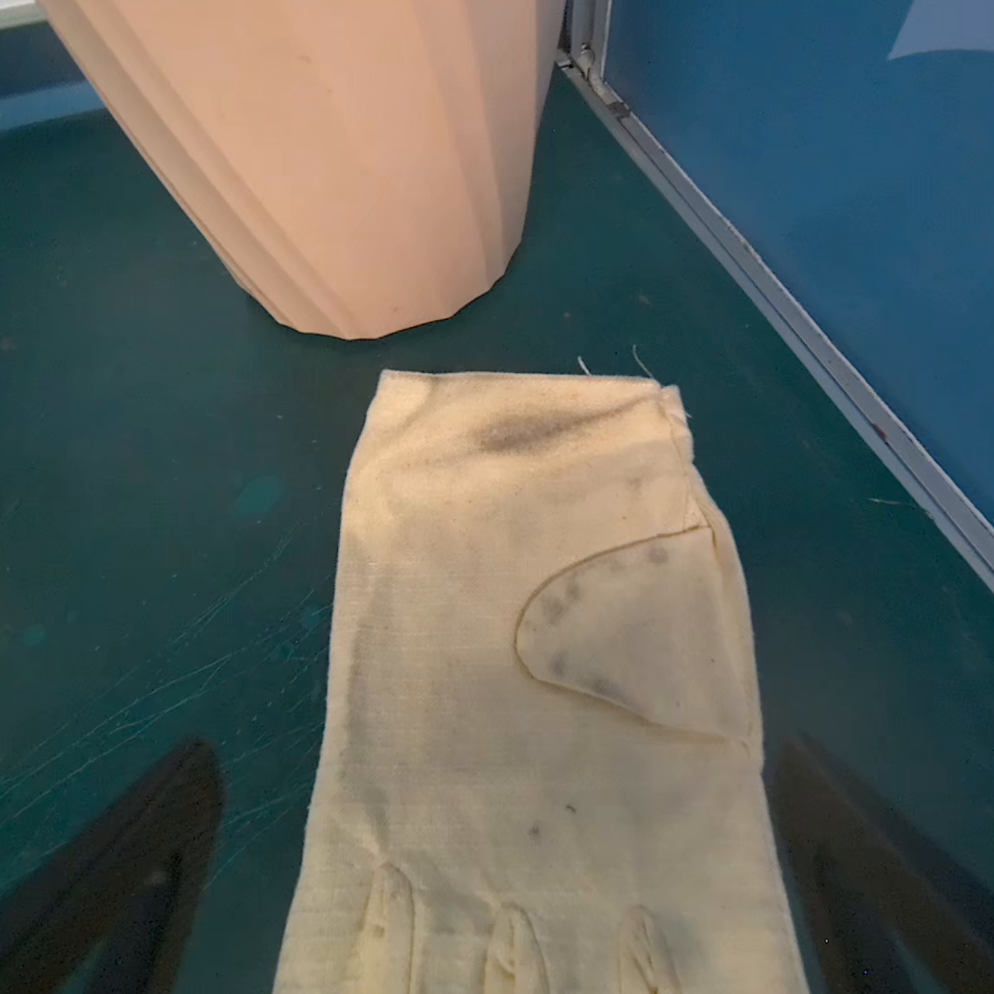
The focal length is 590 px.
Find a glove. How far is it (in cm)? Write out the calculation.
Pixel: (520, 589)
Edge pixels: (327, 685), (757, 685)
Span in pixels = 757 - 327 = 430 px
Actual span ≈ 14.2 cm
Depth = focal length · actual span / span in pixels = 590 · 14.2 / 430 = 19.5 cm
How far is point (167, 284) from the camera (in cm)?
30.7
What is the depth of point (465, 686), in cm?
19.1
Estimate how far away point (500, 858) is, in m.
0.166
